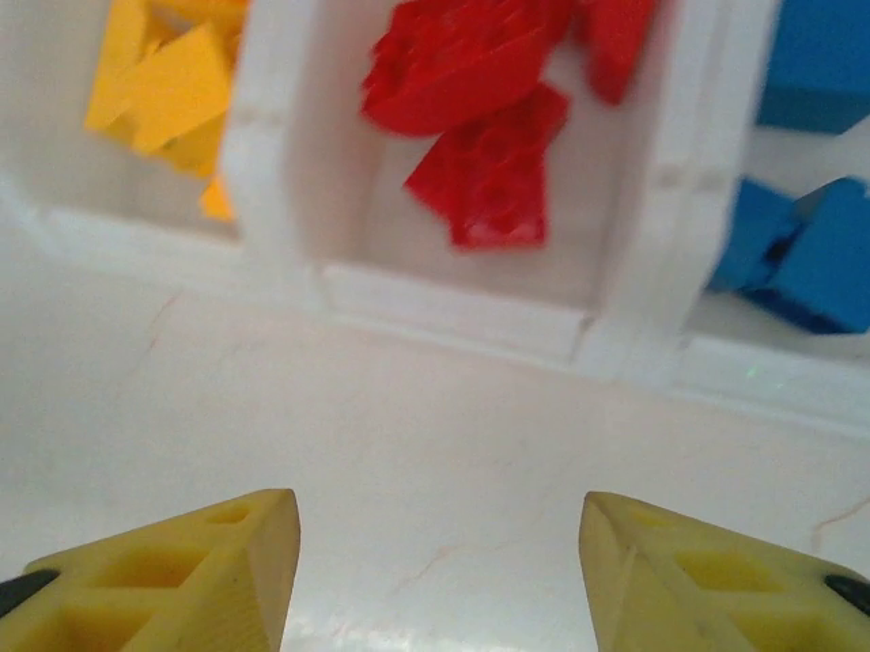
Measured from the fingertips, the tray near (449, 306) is 4 in away.
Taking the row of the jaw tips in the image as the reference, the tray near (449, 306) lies above it.
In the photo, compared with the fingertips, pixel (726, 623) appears lower.
